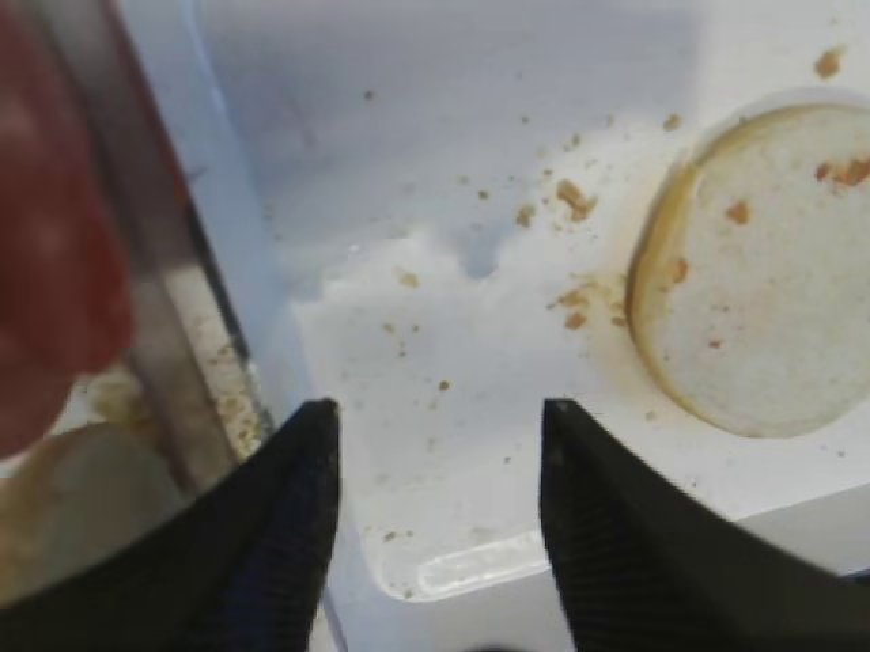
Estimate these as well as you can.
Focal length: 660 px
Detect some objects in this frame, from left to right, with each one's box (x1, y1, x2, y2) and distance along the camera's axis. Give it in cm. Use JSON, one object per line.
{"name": "beige round object", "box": [0, 425, 185, 604], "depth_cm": 12.6}
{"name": "white plastic tray", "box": [122, 0, 870, 652], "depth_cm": 15.8}
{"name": "beige round object", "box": [629, 105, 870, 437], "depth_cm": 17.8}

